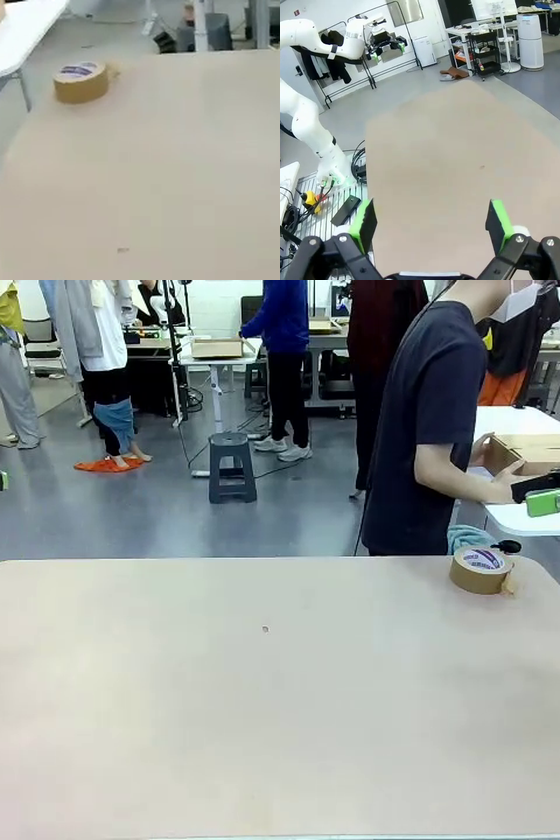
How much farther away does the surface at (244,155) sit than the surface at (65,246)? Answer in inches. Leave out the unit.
4.5

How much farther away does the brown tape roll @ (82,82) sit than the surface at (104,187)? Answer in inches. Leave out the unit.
8.0

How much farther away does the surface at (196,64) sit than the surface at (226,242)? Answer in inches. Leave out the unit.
16.5

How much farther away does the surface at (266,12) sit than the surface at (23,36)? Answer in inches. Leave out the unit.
38.1

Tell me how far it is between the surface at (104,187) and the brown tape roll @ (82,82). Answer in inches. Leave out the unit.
10.9

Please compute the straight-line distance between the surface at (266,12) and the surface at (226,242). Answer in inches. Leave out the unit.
76.7

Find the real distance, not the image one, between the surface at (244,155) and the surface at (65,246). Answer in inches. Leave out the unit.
12.0

